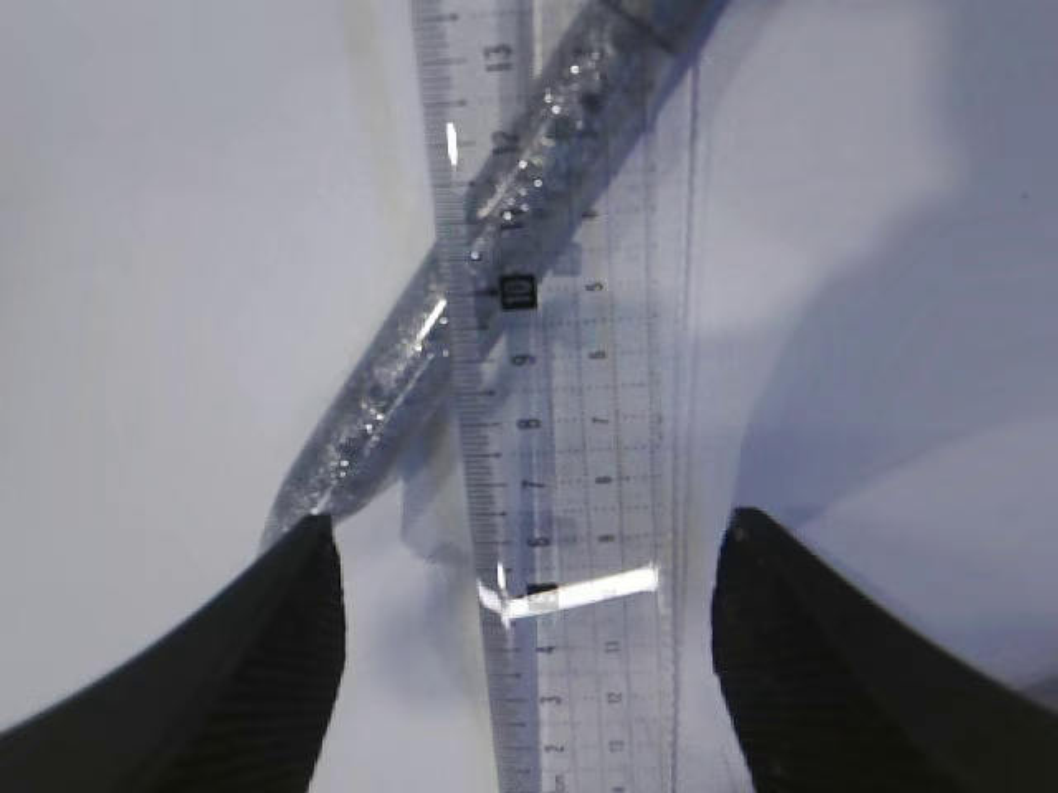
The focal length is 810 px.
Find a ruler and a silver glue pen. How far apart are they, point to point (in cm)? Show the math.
Ruler: at (567, 339), depth ≈ 12.1 cm
Silver glue pen: at (622, 56), depth ≈ 10.7 cm
Offset across the image ≈ 3.7 cm
Depth offset = 12.1 − 10.7 = 1.4 cm
Total distance = √(offset across the image² + depth offset²) = √(3.7² + 1.4²) = 4.0 cm
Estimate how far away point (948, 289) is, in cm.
11.4
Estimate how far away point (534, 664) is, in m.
0.138
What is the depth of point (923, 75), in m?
0.108
